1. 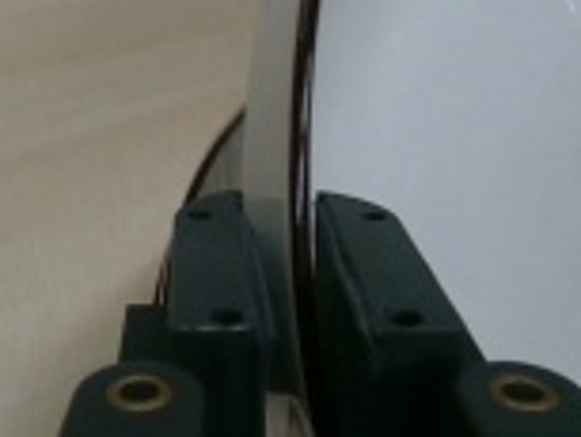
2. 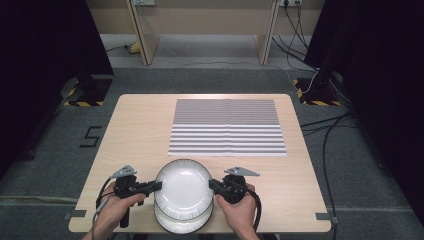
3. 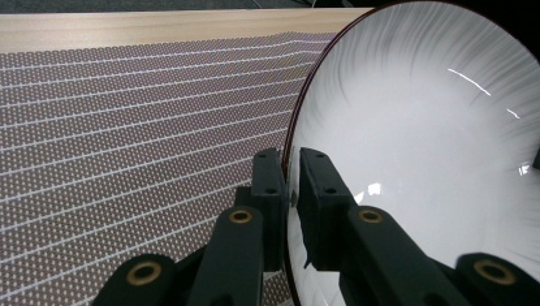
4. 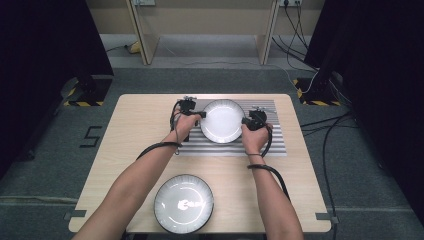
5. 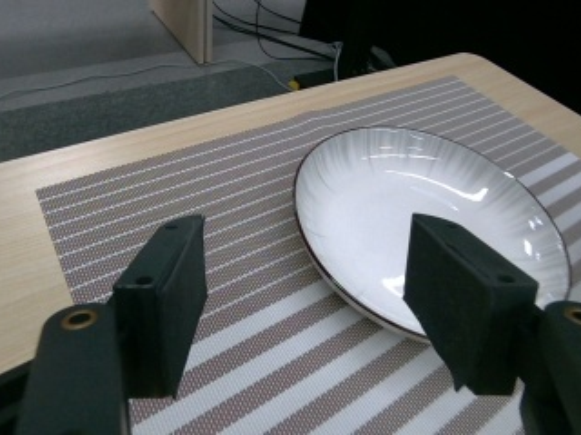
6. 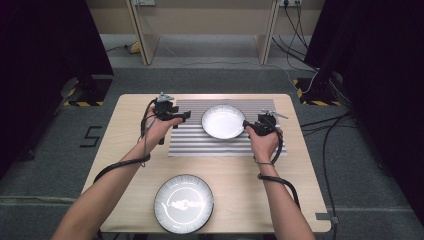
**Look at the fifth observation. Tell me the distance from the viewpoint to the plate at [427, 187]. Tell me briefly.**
From the lens, the plate at [427, 187] is about 31.8 cm away.

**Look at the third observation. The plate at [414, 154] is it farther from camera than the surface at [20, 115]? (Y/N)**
Y

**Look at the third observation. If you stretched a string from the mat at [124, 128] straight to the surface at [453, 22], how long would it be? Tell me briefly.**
Measured in 3D, the distance from the mat at [124, 128] to the surface at [453, 22] is 18.6 cm.

